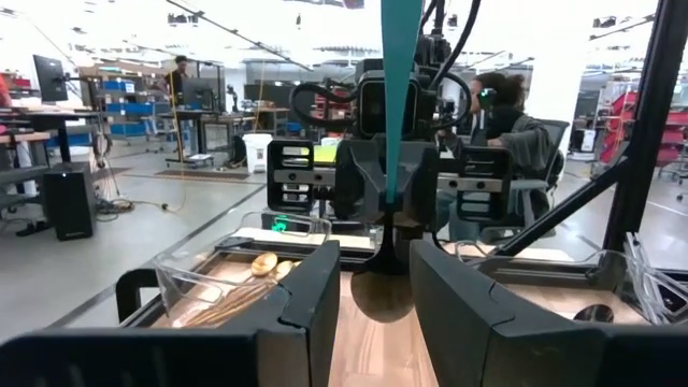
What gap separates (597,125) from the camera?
519.6cm

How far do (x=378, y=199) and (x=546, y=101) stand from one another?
563.9 centimetres

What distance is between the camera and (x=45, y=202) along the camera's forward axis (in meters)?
2.82

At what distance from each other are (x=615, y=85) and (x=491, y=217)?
246.81 inches

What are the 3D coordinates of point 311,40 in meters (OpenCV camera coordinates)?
(-0.522, -2.327, 5.175)

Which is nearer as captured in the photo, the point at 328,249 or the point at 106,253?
the point at 328,249

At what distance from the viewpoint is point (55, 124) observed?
3.46m

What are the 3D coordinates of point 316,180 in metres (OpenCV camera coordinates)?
(-0.023, -0.013, 0.276)

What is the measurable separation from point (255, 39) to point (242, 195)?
2.45m

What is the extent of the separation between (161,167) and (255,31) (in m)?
2.49

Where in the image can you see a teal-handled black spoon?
(397, 97)

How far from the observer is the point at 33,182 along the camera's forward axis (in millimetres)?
3417

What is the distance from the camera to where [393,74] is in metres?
0.17

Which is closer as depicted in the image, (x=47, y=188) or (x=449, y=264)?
(x=449, y=264)

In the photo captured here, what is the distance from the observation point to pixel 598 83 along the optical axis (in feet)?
17.05

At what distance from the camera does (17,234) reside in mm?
2947

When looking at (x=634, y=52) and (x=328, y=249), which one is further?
(x=634, y=52)

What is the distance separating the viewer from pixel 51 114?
3369 millimetres
